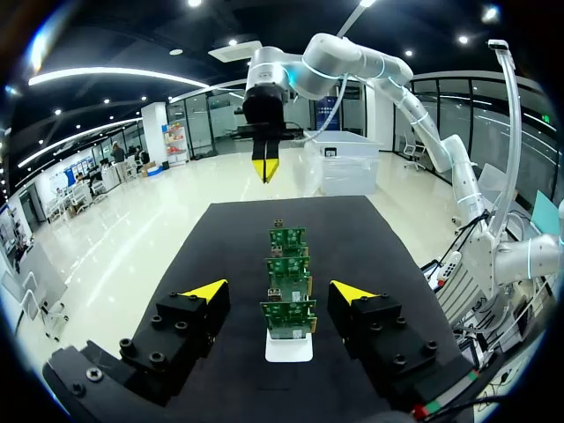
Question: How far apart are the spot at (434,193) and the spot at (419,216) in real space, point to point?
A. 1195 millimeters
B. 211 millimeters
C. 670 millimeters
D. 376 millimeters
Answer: A

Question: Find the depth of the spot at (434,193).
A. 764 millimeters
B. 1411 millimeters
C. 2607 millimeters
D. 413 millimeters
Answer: C

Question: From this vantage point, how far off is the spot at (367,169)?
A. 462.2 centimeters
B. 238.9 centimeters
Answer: B

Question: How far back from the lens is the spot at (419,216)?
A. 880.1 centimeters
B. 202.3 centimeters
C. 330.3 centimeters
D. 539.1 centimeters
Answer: B

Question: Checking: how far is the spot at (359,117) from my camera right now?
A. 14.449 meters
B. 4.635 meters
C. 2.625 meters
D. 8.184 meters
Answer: B

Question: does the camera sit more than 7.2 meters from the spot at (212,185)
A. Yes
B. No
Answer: B

